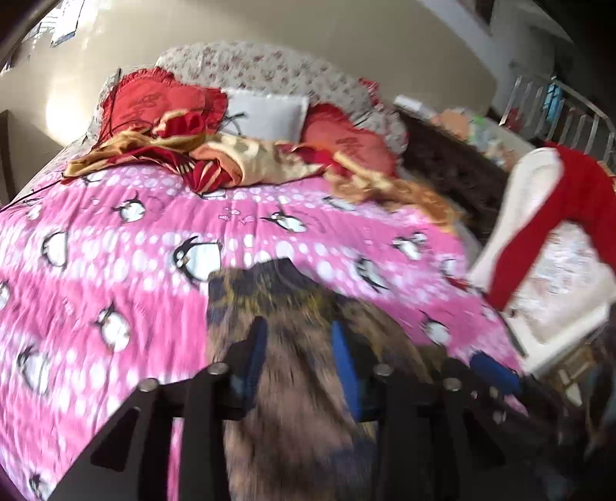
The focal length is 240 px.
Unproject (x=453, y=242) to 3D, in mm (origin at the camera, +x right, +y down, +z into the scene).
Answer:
(375, -48, 478)

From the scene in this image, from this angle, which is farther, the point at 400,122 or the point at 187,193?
the point at 400,122

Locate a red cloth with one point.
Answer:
(558, 216)

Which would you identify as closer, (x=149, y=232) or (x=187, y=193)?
(x=149, y=232)

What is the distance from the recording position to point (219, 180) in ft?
0.96

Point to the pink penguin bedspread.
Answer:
[116, 239]

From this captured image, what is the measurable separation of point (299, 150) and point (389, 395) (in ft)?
1.50

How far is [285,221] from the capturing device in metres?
0.27

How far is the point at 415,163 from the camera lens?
3.537 ft

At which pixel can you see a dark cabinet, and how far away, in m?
(443, 154), 0.918 m

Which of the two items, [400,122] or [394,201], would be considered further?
[400,122]

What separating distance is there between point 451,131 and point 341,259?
1178 millimetres

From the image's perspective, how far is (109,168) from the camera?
0.24 metres

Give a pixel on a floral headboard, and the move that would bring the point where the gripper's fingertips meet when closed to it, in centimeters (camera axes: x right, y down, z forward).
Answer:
(262, 66), offset (-12.7, -73.6, 48.6)

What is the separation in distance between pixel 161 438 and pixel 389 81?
1.54m

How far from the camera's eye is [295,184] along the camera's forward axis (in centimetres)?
37.0

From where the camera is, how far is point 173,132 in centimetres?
28.1

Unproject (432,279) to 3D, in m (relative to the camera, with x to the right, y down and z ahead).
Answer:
(0.205, 0.025, 0.317)

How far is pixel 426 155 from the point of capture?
1010 millimetres

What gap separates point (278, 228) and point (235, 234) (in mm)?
48

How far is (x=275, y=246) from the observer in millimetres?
237
